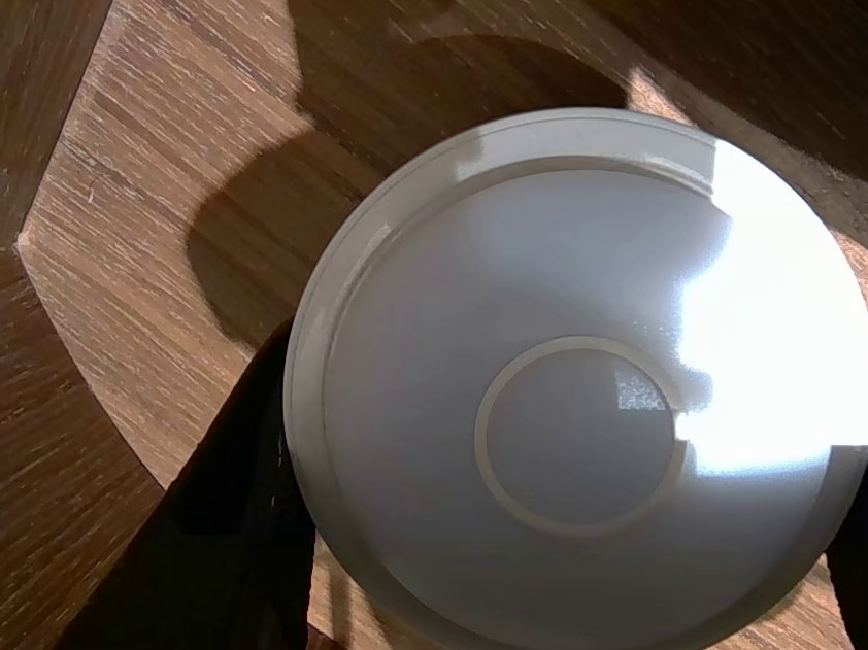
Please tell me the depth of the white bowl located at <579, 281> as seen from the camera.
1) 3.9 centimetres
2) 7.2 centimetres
2

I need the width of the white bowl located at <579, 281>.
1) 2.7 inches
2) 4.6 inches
1

